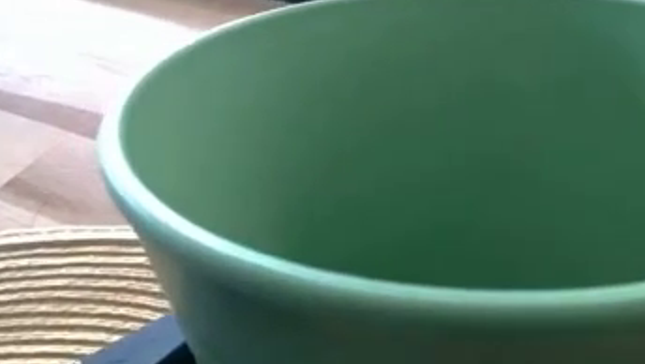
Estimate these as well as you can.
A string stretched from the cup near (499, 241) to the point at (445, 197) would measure 0.6 inches.
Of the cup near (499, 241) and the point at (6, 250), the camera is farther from the point at (6, 250).
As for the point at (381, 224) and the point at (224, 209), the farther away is the point at (381, 224).
